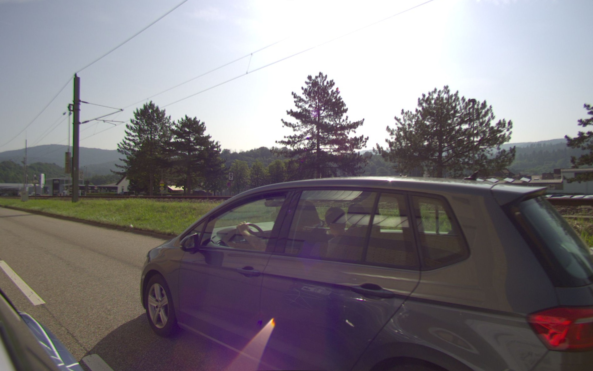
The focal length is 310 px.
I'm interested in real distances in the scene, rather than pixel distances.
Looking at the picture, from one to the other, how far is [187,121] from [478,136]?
37.8 m

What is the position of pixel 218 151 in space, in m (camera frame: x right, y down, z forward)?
(-10.72, -4.70, 45.11)

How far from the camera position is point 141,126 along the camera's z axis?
176ft

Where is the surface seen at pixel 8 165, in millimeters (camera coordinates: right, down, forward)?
(-59342, -3880, 64442)

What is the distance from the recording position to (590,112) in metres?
18.5

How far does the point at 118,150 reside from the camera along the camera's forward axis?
50494mm

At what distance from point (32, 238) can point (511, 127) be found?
86.3 ft

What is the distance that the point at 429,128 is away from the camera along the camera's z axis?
2131 centimetres

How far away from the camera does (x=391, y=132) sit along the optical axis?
23.0 m

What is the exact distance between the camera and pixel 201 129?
45060 millimetres

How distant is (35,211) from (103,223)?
13549 millimetres

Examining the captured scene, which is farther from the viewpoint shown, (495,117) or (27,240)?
(495,117)

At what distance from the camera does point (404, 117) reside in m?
23.3

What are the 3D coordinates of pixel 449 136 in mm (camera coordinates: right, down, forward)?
(10421, -3102, 20372)

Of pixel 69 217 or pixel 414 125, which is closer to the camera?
pixel 69 217

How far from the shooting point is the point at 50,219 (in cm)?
1722

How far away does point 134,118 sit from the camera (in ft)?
177

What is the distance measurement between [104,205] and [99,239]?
9000 mm

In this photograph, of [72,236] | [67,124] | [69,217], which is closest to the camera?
[72,236]

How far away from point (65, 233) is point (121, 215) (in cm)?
271

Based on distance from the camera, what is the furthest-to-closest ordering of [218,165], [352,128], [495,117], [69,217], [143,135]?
1. [143,135]
2. [218,165]
3. [352,128]
4. [495,117]
5. [69,217]

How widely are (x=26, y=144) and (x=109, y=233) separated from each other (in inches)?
1248

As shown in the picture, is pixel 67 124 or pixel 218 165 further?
pixel 218 165
